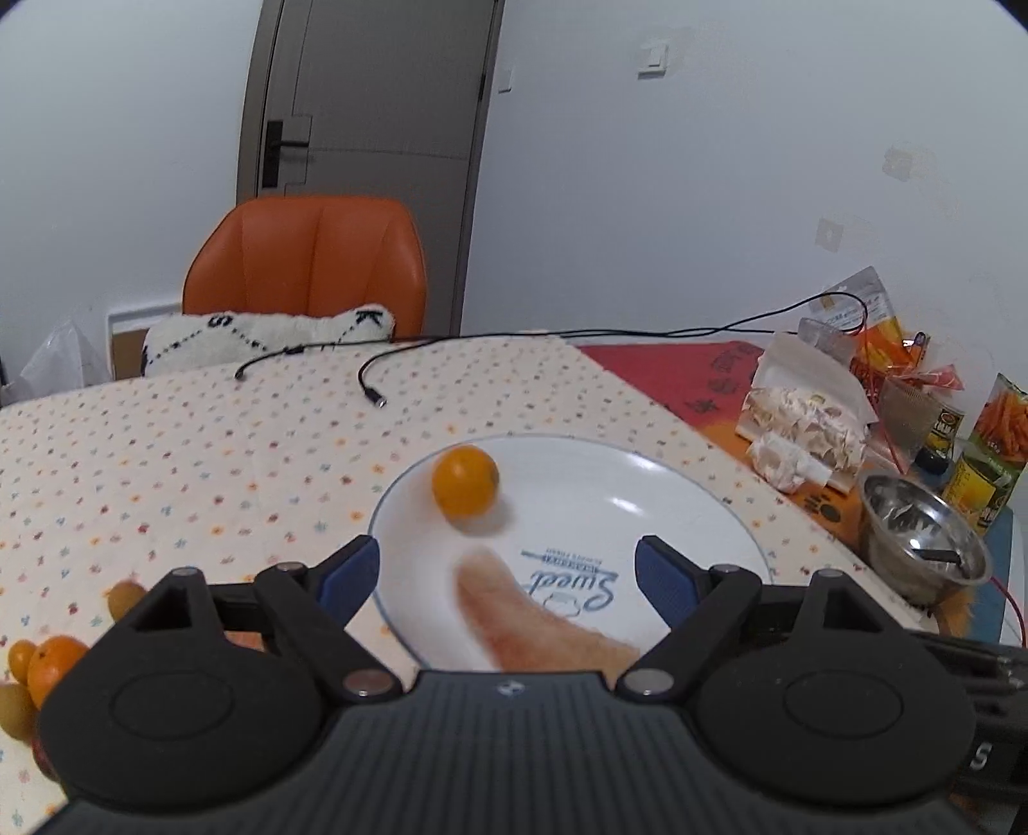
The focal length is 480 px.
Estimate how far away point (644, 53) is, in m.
0.881
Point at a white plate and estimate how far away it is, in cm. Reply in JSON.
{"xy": [675, 488], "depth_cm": 28.8}
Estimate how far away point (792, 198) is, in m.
0.702
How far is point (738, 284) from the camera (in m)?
0.853
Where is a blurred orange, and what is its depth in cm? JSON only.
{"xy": [464, 482], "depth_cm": 25.3}
